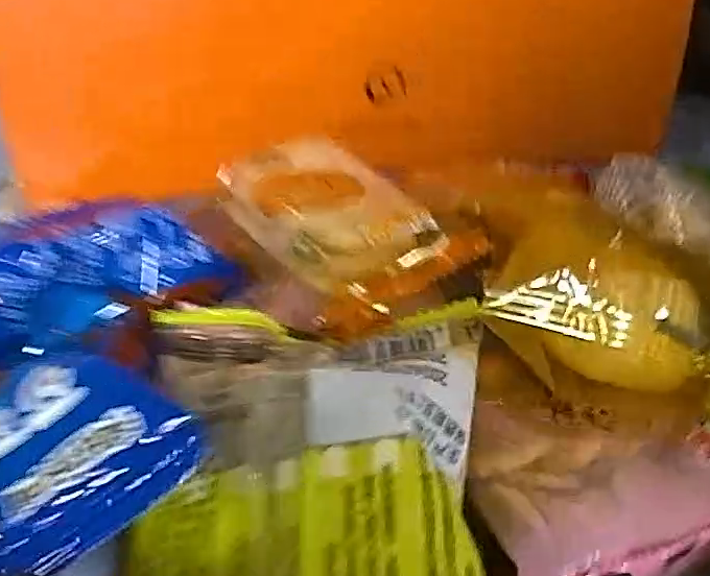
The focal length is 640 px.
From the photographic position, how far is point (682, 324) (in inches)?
5.14

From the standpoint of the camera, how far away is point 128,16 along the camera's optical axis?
225 mm

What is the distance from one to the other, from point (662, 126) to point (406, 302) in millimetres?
241

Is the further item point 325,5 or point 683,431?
point 325,5

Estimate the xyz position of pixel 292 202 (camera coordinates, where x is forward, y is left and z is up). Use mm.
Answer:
(171, 16, 23)

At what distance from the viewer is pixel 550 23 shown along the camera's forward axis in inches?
10.36

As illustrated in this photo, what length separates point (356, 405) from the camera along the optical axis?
0.118m

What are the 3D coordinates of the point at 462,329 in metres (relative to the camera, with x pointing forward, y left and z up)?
(0.140, -0.023, -0.009)

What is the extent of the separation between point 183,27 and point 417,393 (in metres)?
0.185

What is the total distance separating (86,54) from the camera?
0.755 ft

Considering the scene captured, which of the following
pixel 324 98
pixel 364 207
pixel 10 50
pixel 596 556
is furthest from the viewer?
pixel 324 98

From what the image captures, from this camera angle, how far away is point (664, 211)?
0.644 ft

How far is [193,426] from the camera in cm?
10.7

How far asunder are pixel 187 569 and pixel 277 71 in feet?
0.673

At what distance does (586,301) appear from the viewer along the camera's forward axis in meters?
0.136

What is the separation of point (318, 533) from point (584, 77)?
258mm

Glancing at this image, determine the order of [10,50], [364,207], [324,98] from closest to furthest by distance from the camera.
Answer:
[364,207]
[10,50]
[324,98]

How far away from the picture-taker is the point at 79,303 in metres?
0.171

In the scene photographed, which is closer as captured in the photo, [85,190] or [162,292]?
[162,292]

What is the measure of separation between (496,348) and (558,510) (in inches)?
1.56

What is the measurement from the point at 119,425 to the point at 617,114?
11.18 inches

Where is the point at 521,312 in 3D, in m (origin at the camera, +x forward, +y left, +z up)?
(0.140, -0.037, -0.005)

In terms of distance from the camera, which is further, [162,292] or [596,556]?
[162,292]
